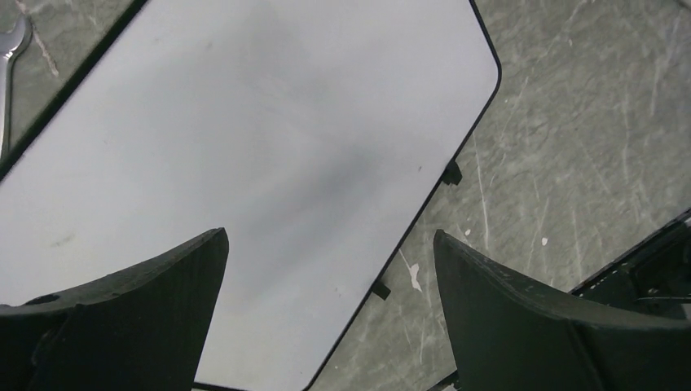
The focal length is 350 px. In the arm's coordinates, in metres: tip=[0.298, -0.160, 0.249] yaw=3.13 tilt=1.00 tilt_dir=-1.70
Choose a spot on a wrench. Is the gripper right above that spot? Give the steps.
Wrench: at (15, 38)
Spot straight below the gripper: (303, 236)
Gap right in the picture ≈ -0.275 m
Gap up in the picture ≈ 0.184 m
Picture right, in the arm's axes = (cos(yaw), sin(yaw)) = (cos(3.13), sin(3.13)) = (-1.000, 0.012)
Picture up, in the arm's axes = (-sin(yaw), cos(yaw)) = (-0.012, -1.000)
Move = gap right * picture right + gap up * picture up = -0.275 * (-1.000, 0.012) + 0.184 * (-0.012, -1.000) = (0.273, -0.187) m
Goal = tip + move = (0.298, -0.160) + (0.273, -0.187) = (0.571, -0.347) m
Length of the move = sqrt(0.273^2 + (-0.187)^2) = 0.331 m
Lined up (within 0.02 m)? 0.331 >= 0.02, so no
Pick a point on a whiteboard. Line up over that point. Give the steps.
Whiteboard: at (267, 118)
Spot straight below the gripper: (303, 236)
Gap right in the picture ≈ -0.031 m
Gap up in the picture ≈ 0.082 m
Picture right, in the arm's axes = (cos(yaw), sin(yaw)) = (cos(3.13), sin(3.13)) = (-1.000, 0.012)
Picture up, in the arm's axes = (-sin(yaw), cos(yaw)) = (-0.012, -1.000)
Move = gap right * picture right + gap up * picture up = -0.031 * (-1.000, 0.012) + 0.082 * (-0.012, -1.000) = (0.030, -0.082) m
Goal = tip + move = (0.298, -0.160) + (0.030, -0.082) = (0.328, -0.242) m
Length of the move = sqrt(0.030^2 + (-0.082)^2) = 0.087 m
Lined up already (within 0.02 m)? 0.087 >= 0.02, so no
